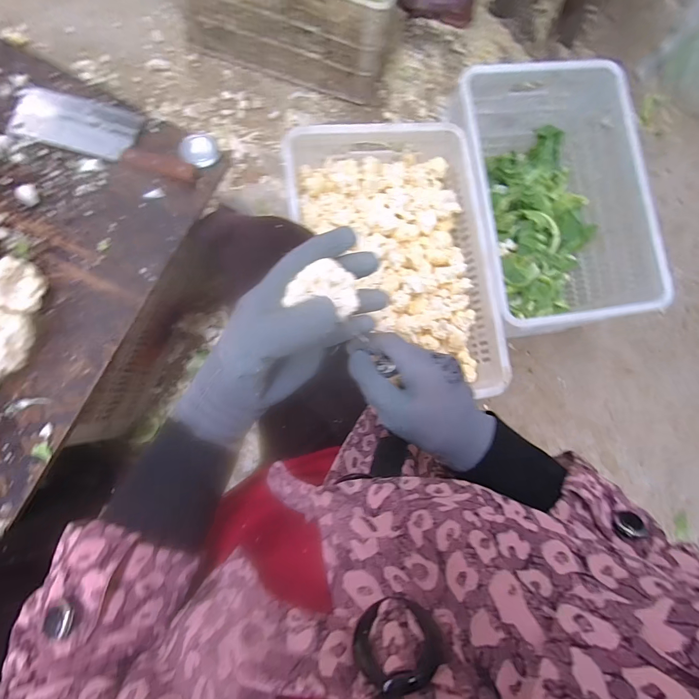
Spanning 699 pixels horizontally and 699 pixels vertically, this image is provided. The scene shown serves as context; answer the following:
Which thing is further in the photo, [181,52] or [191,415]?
[181,52]

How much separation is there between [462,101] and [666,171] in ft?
2.925

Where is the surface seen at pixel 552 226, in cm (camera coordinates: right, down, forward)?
(51.9, -31.3, 93.8)

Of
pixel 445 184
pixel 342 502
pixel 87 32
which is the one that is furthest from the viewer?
pixel 87 32

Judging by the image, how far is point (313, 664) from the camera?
0.168 m

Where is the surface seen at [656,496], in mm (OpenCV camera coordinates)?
(845, 404, 1013)

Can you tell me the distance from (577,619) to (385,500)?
0.123 m

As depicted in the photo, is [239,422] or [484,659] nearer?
[484,659]

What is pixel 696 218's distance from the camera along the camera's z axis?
1.142m

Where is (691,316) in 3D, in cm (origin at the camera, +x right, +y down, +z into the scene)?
(105.4, -10.1, 113.5)

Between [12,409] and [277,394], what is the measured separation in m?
0.510

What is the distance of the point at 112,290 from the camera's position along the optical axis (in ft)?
1.965

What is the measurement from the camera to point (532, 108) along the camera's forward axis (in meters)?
0.982

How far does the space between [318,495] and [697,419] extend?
1319 mm

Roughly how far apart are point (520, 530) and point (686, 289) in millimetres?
1357

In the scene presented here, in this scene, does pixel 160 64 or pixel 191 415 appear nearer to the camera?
pixel 191 415

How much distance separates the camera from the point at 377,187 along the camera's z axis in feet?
2.556

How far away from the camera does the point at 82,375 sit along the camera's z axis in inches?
22.62

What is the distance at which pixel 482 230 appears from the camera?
70.0 cm

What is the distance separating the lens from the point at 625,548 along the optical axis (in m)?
0.301

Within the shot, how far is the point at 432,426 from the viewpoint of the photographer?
1.029ft

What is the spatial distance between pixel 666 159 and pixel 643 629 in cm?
151.4

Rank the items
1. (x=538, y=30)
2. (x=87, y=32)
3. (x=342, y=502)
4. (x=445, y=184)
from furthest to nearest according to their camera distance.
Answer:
(x=538, y=30) → (x=87, y=32) → (x=445, y=184) → (x=342, y=502)
